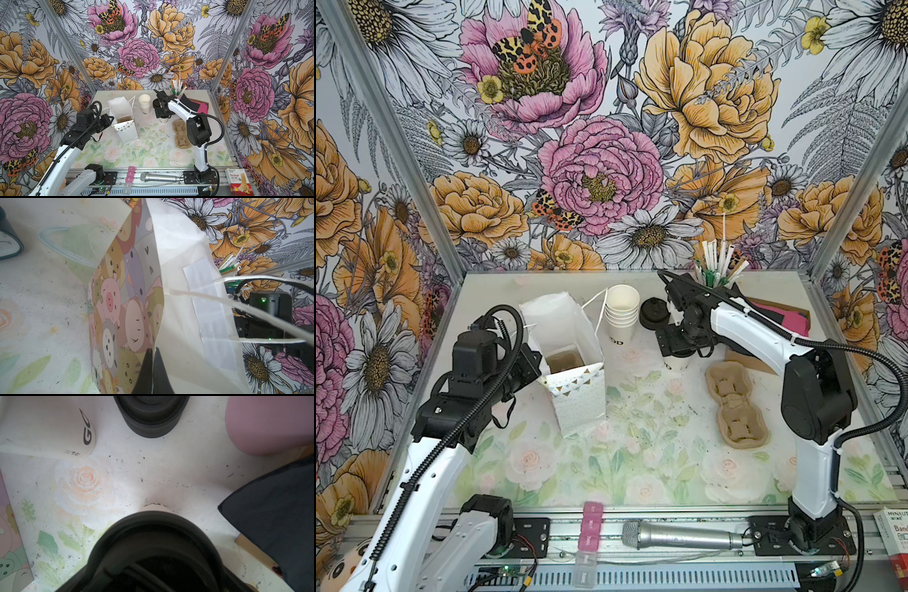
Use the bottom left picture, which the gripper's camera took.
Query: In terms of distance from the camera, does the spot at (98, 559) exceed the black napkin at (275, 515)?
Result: no
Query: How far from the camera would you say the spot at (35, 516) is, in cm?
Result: I'd say 18.5 centimetres.
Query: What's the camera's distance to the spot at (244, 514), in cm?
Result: Roughly 12.4 centimetres from the viewpoint.
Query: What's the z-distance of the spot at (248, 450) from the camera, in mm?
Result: Close to 155 millimetres.
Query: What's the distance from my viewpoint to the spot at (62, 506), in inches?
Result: About 7.1 inches from the camera.
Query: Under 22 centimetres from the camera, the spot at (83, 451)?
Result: yes
